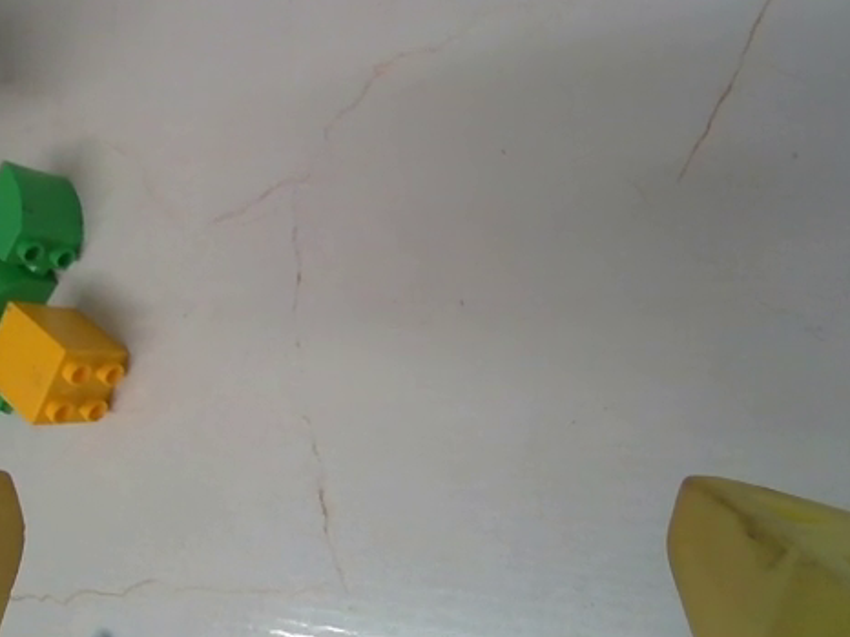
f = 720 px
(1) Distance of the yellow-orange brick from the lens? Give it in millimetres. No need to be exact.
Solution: Estimated at 255 millimeters.
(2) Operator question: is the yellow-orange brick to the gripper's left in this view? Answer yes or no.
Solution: yes
